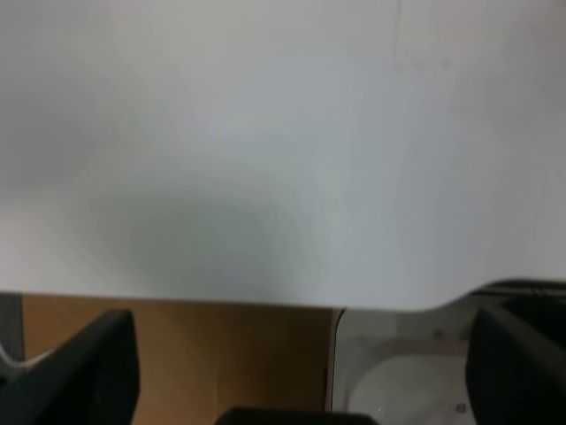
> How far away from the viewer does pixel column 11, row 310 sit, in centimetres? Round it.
about 36 cm
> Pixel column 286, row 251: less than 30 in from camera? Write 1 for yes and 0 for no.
1
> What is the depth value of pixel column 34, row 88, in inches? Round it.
about 12 in
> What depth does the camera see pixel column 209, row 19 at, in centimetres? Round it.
about 29 cm
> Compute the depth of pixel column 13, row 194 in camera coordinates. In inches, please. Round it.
about 12 in
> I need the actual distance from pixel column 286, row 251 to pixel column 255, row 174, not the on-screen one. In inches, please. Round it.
about 2 in
